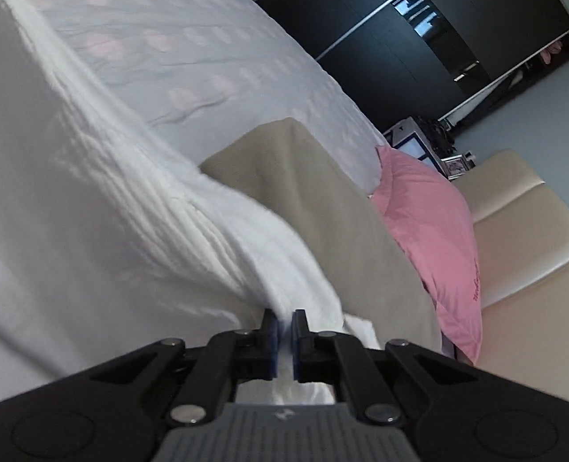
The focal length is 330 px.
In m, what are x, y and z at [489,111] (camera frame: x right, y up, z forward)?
(1.475, 0.876, 1.971)

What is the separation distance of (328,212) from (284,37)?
1.09 m

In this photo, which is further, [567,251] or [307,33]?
[307,33]

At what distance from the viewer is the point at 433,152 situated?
1715 mm

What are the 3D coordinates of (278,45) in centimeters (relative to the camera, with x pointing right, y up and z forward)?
(-2.4, 68.1, 108.6)

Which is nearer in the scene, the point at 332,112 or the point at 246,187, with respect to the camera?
the point at 246,187

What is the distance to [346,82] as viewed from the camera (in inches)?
84.88

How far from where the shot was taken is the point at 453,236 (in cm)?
79.7

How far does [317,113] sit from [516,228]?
2.554 ft

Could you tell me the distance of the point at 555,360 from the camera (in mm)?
522

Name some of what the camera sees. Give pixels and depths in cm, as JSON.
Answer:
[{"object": "tan cloth", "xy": [327, 216], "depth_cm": 47.3}, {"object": "pink pillow", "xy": [429, 224], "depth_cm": 76.9}]

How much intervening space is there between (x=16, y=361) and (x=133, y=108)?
34.8cm

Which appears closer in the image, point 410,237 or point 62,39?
point 62,39

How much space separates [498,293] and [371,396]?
0.98m

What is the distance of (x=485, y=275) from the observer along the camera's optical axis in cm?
91.5

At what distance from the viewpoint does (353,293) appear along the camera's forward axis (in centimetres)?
45.1

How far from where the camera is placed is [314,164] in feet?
1.68

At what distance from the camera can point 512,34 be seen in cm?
160.6
